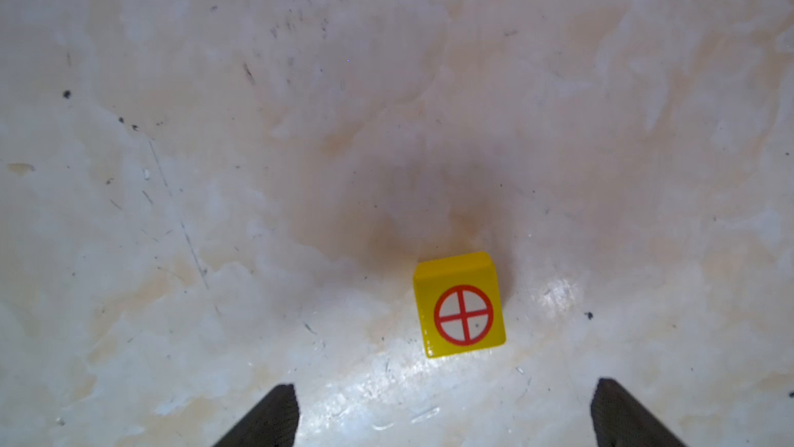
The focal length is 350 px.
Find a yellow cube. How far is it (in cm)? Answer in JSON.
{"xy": [457, 290], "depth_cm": 12.1}
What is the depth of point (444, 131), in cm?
13.3
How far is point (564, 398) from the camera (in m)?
0.145
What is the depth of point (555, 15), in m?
0.129
